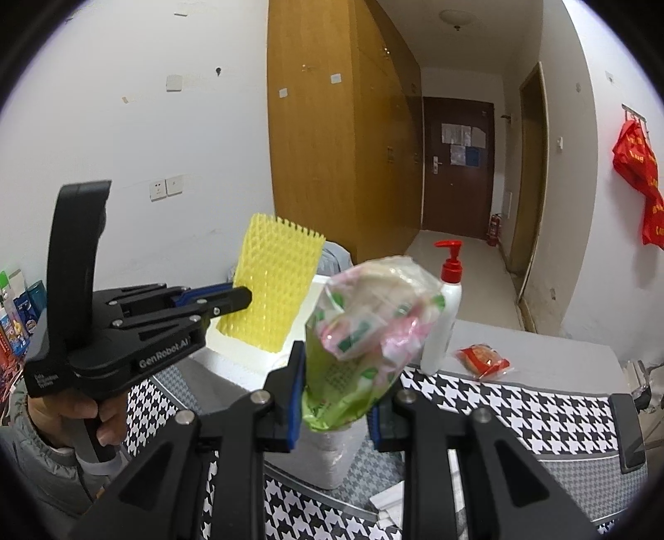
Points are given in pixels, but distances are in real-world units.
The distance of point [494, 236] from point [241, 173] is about 3.23m.
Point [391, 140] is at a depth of 1.77m.
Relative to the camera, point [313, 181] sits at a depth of 1.41m.
